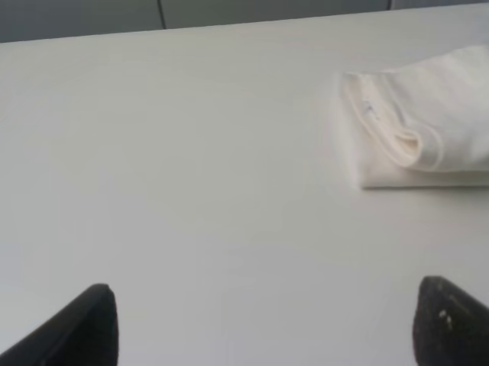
<question>What's the sideways correction so the jaws line up with the towel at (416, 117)?
a: left: 0.17 metres
b: right: 0.17 metres</question>
<answer>b</answer>
<question>how far ahead along the gripper direction is the towel
a: 0.36 metres
b: 0.60 metres</question>
<answer>a</answer>
